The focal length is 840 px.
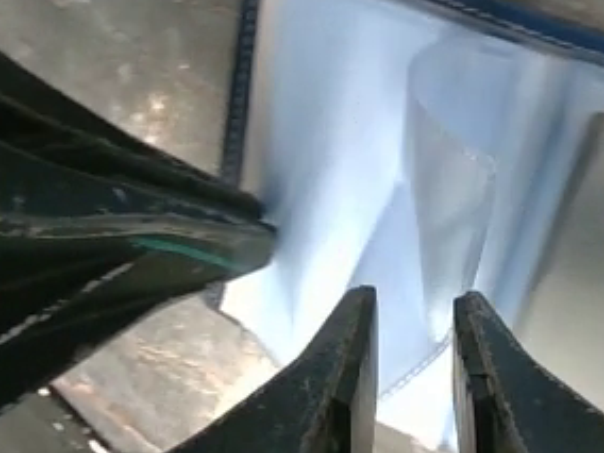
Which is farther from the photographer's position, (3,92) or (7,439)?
(7,439)

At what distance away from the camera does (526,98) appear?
0.156m

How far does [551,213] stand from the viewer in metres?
0.161

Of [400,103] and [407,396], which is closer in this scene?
[400,103]

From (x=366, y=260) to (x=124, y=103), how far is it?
8.0 centimetres

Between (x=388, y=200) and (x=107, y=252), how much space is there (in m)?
0.059

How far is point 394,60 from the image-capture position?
170 mm

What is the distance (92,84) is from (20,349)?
0.084 meters

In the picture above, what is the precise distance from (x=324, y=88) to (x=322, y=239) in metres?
0.036

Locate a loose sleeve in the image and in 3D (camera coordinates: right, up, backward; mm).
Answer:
[447, 156], at (30, 14, -169)

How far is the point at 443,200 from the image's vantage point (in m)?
0.173

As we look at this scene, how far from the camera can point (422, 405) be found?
198 millimetres

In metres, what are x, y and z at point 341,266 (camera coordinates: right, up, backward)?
(0.010, -0.009, -0.195)

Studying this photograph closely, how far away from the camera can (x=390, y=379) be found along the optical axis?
19.7 cm

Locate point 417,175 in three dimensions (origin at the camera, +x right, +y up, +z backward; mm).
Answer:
(25, 11, -175)

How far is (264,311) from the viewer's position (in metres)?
0.218

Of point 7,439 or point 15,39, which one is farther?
point 7,439

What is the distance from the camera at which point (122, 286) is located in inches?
7.00
